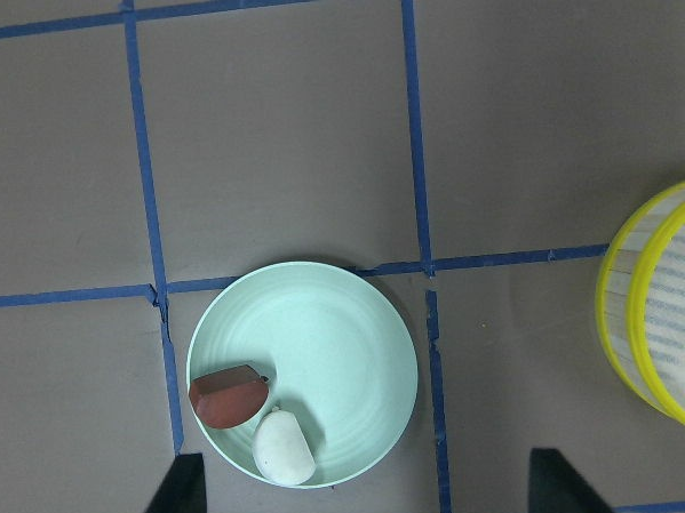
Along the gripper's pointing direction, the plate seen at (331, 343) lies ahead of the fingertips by 315 mm.
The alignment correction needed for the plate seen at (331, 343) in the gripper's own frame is 7 mm to the left and 39 mm down.
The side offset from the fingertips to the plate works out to 7 mm to the left.
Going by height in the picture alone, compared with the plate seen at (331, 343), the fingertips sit lower.
